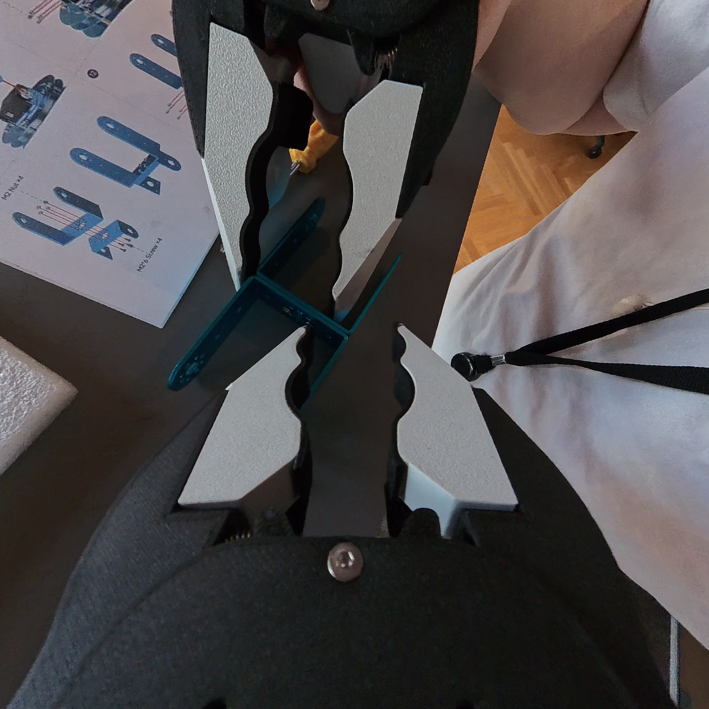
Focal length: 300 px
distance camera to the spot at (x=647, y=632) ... 48.4 inches.
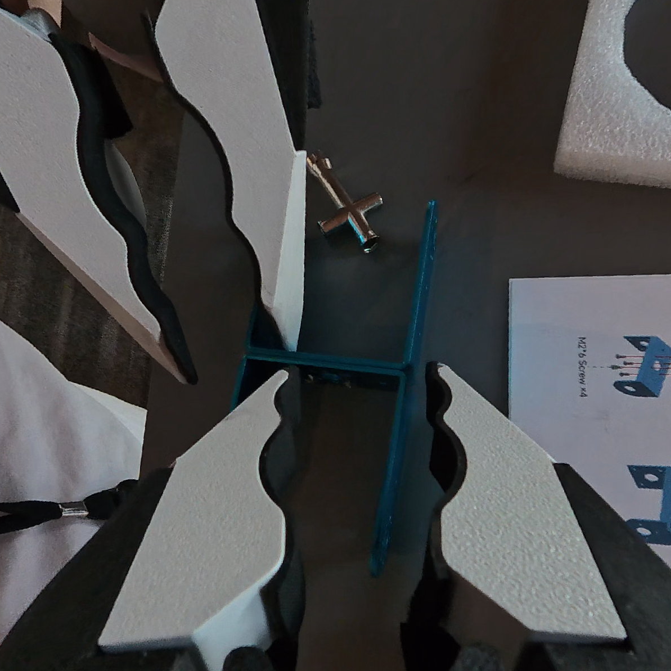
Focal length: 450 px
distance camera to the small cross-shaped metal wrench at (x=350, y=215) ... 7.2 inches.
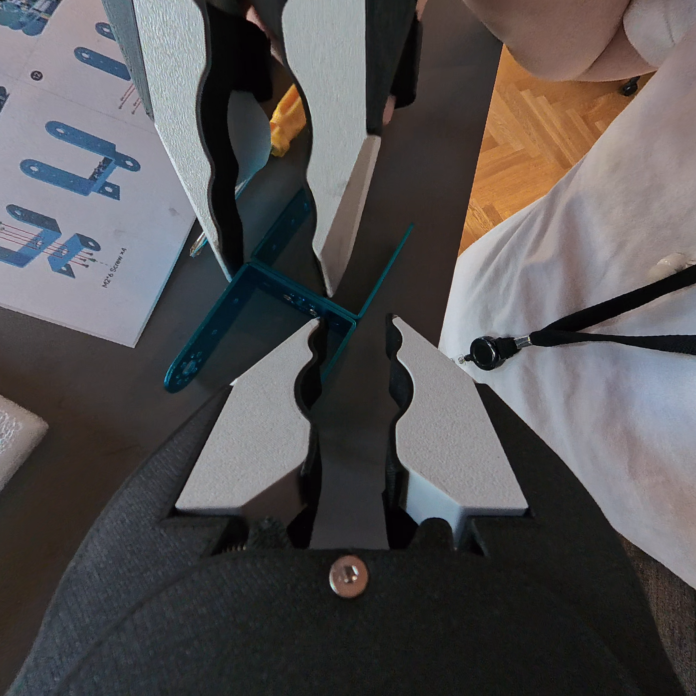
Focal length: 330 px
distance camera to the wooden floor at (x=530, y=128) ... 69.8 inches.
